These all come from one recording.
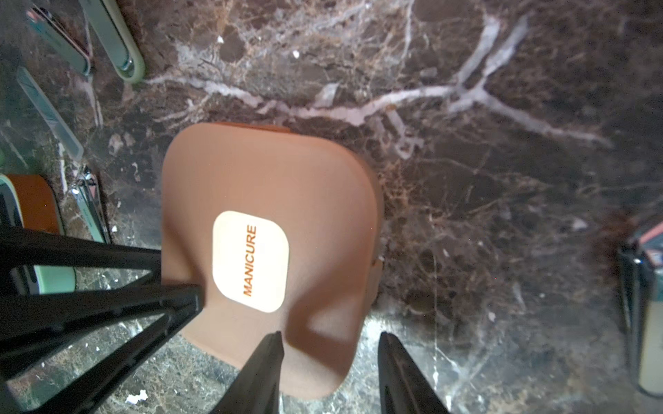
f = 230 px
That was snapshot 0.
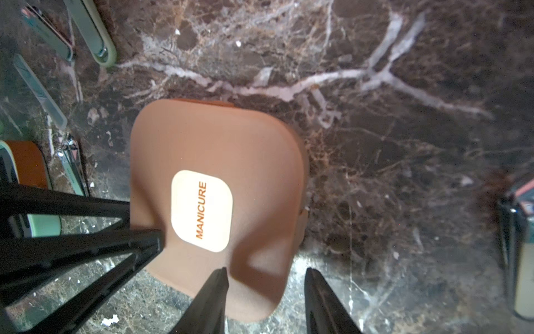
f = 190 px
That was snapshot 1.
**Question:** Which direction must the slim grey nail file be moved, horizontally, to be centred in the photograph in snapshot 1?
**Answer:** right

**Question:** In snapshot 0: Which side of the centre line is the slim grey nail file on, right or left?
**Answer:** left

